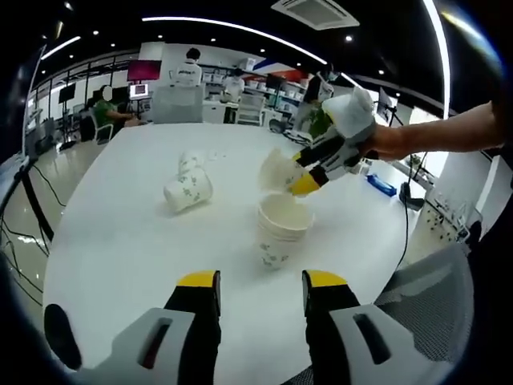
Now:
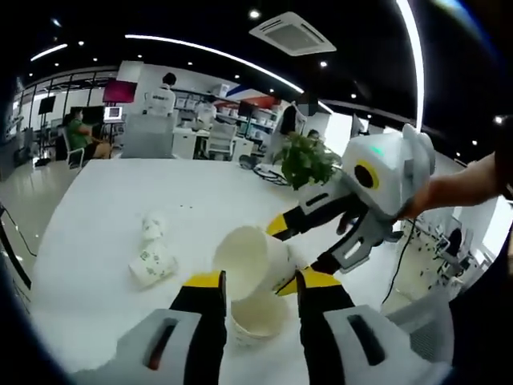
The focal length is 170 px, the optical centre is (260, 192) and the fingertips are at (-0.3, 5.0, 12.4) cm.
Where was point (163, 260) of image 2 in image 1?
[200, 182]
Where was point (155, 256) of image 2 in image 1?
[192, 178]
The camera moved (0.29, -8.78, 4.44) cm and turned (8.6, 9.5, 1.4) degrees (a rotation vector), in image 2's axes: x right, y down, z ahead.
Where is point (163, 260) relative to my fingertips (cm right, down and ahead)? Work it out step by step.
In image 1: (200, 182)
Lens distortion: too large to triangulate
Estimated depth ~ 24.7 cm
Right of the camera ~ -17.1 cm
Down from the camera ~ 11.8 cm
Offset = (right, down, depth) - fingertips = (-17.1, 11.8, 24.7) - (-0.3, 5.0, 12.4) = (-16.8, 6.8, 12.3) cm
Between the fingers? no
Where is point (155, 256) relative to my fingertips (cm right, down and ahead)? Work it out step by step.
In image 1: (192, 178)
Lens distortion: too large to triangulate
Estimated depth ~ 23.9 cm
Right of the camera ~ -18.4 cm
Down from the camera ~ 11.0 cm
Offset = (right, down, depth) - fingertips = (-18.4, 11.0, 23.9) - (-0.3, 5.0, 12.4) = (-18.1, 6.0, 11.5) cm
Between the fingers? no
